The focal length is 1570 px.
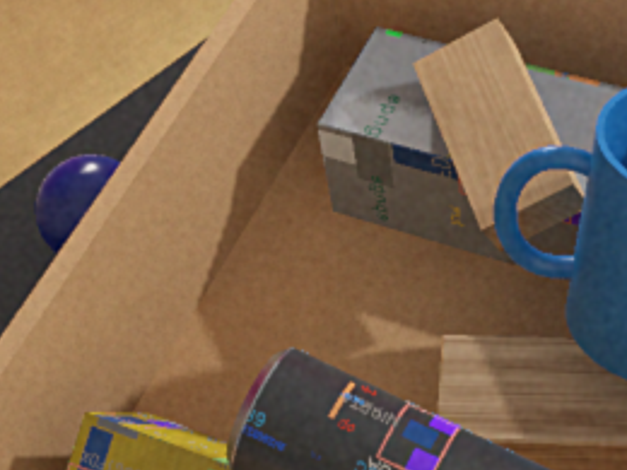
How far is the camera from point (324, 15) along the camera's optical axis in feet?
2.736

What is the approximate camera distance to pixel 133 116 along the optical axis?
2.888 ft

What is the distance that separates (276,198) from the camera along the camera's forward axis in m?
0.827

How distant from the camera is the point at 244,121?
780mm

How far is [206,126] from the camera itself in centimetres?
74.1

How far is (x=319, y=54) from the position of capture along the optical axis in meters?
0.843

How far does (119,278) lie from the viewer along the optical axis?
70.4cm

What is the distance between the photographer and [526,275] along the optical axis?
77.6cm

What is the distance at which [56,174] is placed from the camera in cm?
78.7

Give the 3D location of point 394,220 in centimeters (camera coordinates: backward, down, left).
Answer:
(-79.7, -0.7, -4.1)
